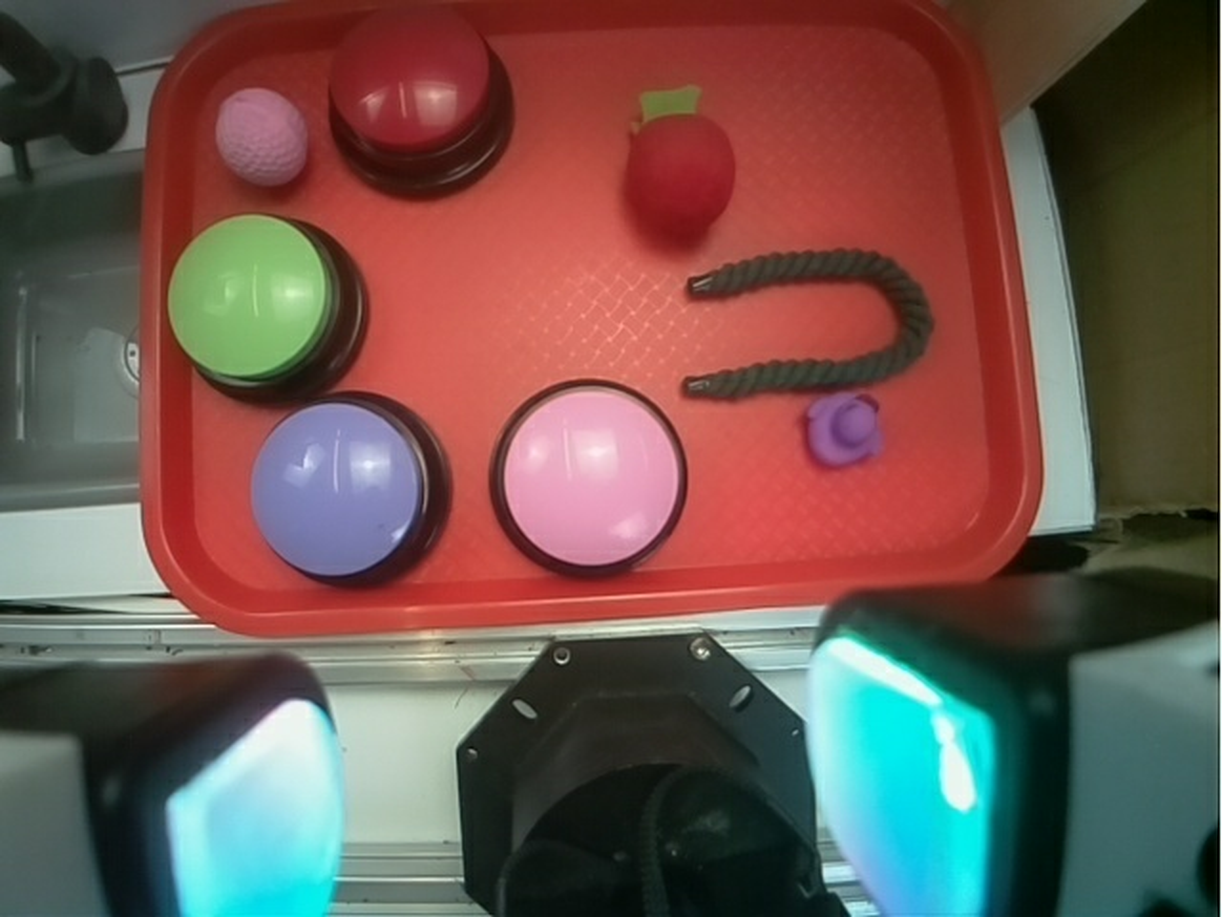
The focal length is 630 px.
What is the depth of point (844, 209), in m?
0.293
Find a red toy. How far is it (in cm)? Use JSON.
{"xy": [678, 174], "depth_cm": 26.2}
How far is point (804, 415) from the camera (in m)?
0.289
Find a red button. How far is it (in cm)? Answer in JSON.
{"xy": [413, 77], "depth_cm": 26.3}
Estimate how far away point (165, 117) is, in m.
0.284
